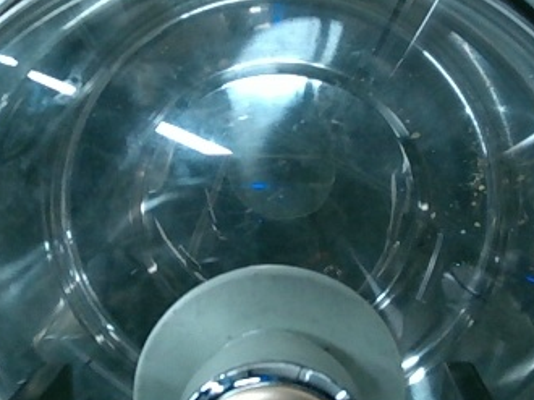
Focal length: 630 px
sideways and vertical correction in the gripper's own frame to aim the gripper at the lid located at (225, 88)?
left 0.3 in, up 3.0 in

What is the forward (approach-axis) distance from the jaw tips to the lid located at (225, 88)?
0.4 in

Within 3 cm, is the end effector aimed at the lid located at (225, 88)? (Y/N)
N

